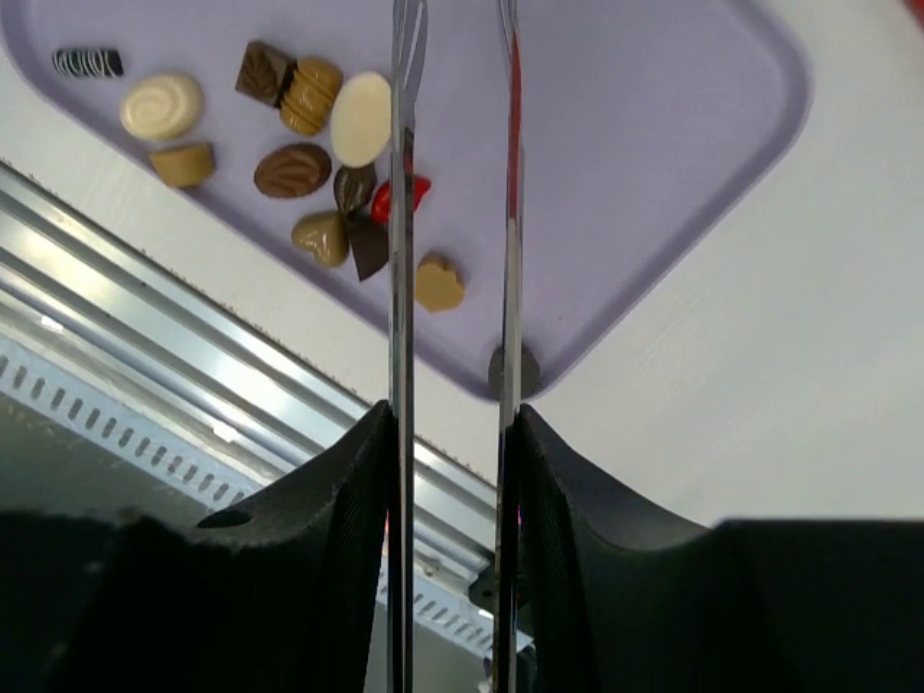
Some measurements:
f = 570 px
TCP approach distance the lilac tray at [661, 104] - 17 centimeters
fingertip-to-dark chocolate at [72, 61] lateral offset - left by 17 centimeters
the lilac tray at [661, 104] left-right offset from the gripper axis - right by 9 centimeters
approach-axis distance from the fingertips to the dark chocolate at [72, 61] - 17 centimeters
